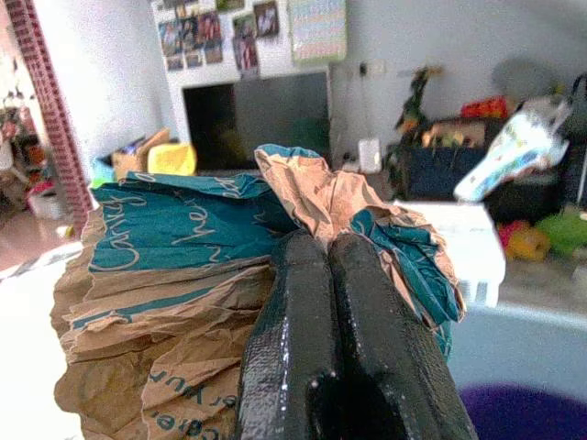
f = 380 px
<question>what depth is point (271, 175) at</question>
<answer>11 cm</answer>
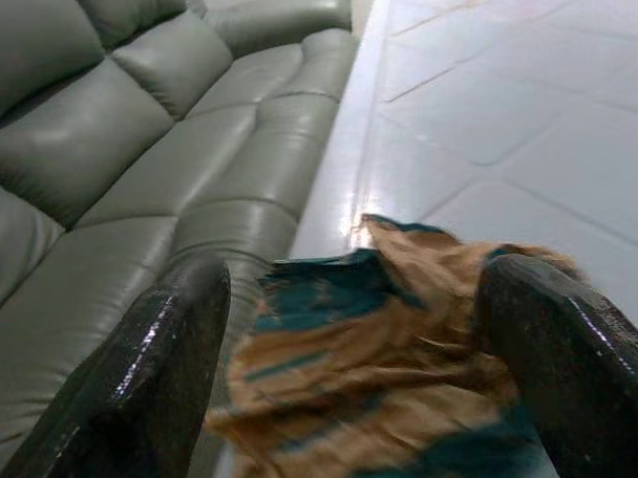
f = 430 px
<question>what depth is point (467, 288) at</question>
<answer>11 cm</answer>
